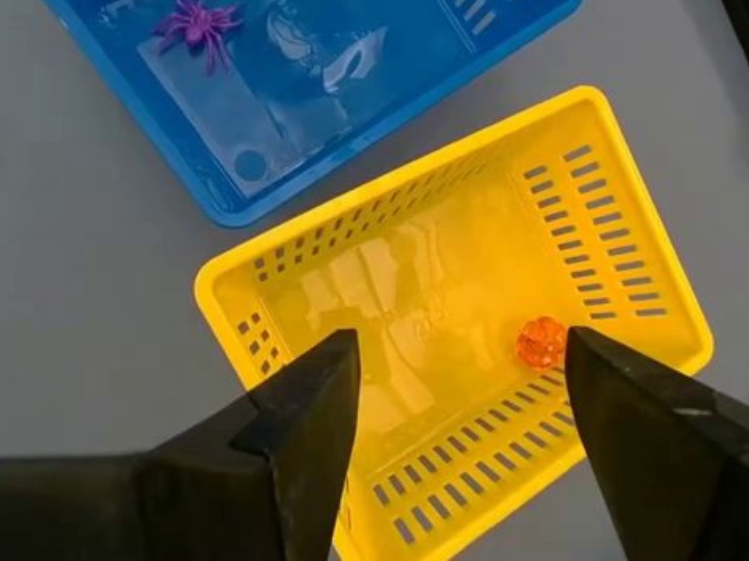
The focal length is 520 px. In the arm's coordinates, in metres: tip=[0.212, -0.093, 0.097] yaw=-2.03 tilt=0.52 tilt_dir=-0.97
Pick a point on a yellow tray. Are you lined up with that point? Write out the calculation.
Yellow tray: at (630, 250)
Spot straight below the gripper: (368, 340)
Error right in the picture ≈ 0.096 m
Error up in the picture ≈ 0.035 m
Picture right, in the arm's axes = (cos(yaw), sin(yaw)) = (cos(-2.03), sin(-2.03)) = (-0.443, -0.896)
Picture up, in the arm's axes = (-sin(yaw), cos(yaw)) = (0.896, -0.443)
Move = error right × picture right + error up × picture up = 0.096 × (-0.443, -0.896) + 0.035 × (0.896, -0.443) = (-0.011, -0.102) m
Goal = tip + move = (0.212, -0.093) + (-0.011, -0.102) = (0.201, -0.195) m
Distance to move = √((-0.011)² + (-0.102)²) = 0.103 m
Lined up (within 0.02 m)? 0.103 ≥ 0.02, so no
